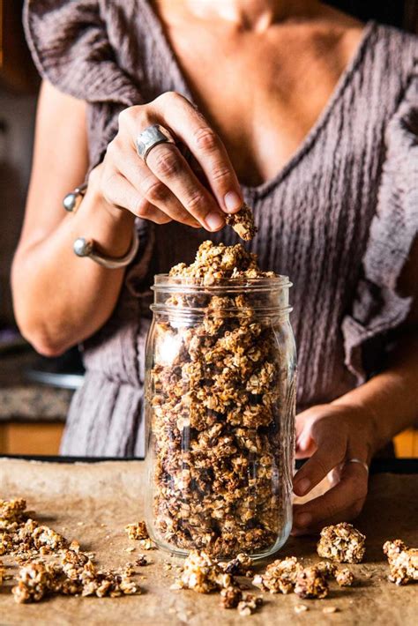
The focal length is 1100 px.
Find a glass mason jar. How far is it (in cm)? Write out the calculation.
Position in the image: (220, 417)
Endpoints: (220, 557), (225, 279)
Apparent span = √((225 − 220)² + (557 − 279)²) = 278 px
True span ≈ 16.7 cm
Depth = focal length × true span / apparent span = 1100 × 16.7 / 278 = 66.1 cm
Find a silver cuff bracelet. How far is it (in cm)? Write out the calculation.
Position in the image: (90, 244)
Endpoints: (65, 196), (121, 266)
Apparent span = √((121 − 65)² + (266 − 196)²) = 90 px
True span ≈ 6.6 cm
Depth = focal length × true span / apparent span = 1100 × 6.6 / 90 = 80.7 cm
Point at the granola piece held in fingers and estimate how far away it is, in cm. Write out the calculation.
Position in the image: (242, 223)
Endpoints: (237, 212), (250, 239)
Apparent span = √((250 − 237)² + (239 − 212)²) = 30 px
True span ≈ 1.9 cm
Depth = focal length × true span / apparent span = 1100 × 1.9 / 30 = 69.7 cm
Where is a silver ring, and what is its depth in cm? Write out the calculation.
Position in the image: (152, 139)
Endpoints: (137, 150), (167, 130)
Apparent span = √((167 − 137)² + (150 − 130)²) = 36 px
True span ≈ 2.2 cm
Depth = focal length × true span / apparent span = 1100 × 2.2 / 36 = 67.2 cm
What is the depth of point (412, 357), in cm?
96.6
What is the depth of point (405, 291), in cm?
98.1
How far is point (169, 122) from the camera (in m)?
0.670
